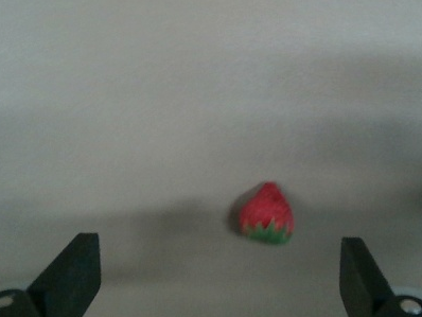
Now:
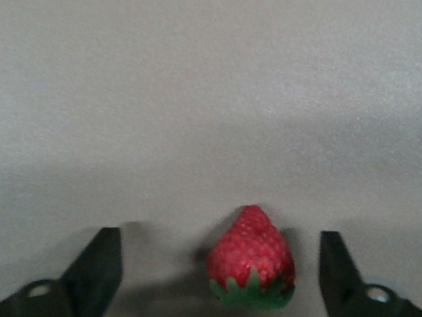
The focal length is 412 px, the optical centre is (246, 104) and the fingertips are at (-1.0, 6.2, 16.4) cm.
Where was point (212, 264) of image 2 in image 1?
[244, 215]
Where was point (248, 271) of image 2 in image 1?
[269, 220]
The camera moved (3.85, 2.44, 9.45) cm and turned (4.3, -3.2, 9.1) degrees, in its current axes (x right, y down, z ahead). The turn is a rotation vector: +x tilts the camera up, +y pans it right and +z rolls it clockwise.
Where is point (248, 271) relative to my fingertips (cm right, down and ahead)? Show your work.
In image 1: (269, 220)
Lens distortion: small
Corrected for the turn = (269, 220) rotated by (-4.3, 3.2, -9.1) degrees = (314, 248)
Shift in x = 314 - 248 = 66 px
Pixels from centre = 314 - 246 = 68 px
Depth = (focal length * move right - pixels from centre * move ahead) / shift = (412 * 3.85 - 68 * 9.45) / 66 = (1586.2 - 642.6) / 66 = 943.6 / 66 = 14.3 cm
Right of the camera = (x - centre x) * depth / focal length = (248 - 246) * 14.3 / 412 = 0.1 cm
Down from the camera = (y - centre y) * depth / focal length = (271 - 104) * 14.3 / 412 = 5.8 cm
Offset = (right, down, depth) - fingertips = (0.1, 5.8, 14.3) - (-1.0, 6.2, 16.4) = (1.1, -0.4, -2.1) cm
Between the fingers? yes
